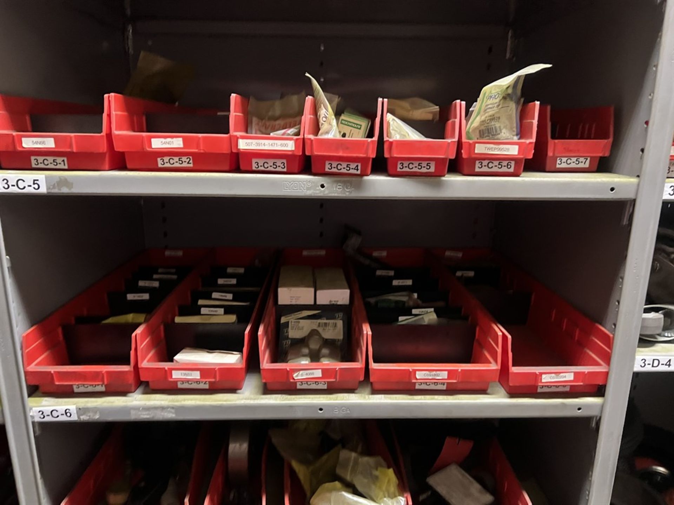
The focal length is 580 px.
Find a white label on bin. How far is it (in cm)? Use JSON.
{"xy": [267, 144], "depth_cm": 87.5}
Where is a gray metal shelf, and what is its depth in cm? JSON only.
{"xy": [319, 404], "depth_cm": 94.3}
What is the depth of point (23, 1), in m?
0.971
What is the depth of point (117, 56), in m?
1.276
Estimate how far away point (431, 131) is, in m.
0.952
